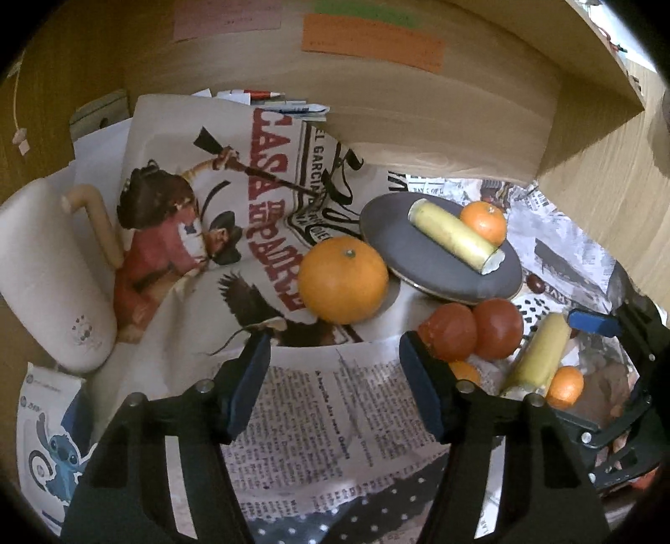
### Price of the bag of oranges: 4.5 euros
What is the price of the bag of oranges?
4.5 euros

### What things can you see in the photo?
I can see oranges, tomatoes, yellow cylinders, a dark plate, a white mug, newspaper, pens, sticky notes, a packet with a blue cartoon character and black gripper fingers.

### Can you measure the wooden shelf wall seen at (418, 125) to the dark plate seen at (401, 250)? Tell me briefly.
That's roughly 9.3 in.

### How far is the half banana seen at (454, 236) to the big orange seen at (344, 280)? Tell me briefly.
Around 5.8 in.

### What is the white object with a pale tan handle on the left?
It looks like a white mug lying on its side.

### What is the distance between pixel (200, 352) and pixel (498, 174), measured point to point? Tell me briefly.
The distance is about 22.3 in.

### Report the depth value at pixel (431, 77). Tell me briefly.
11.4 in from the camera.

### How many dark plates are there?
There is one dark plate.

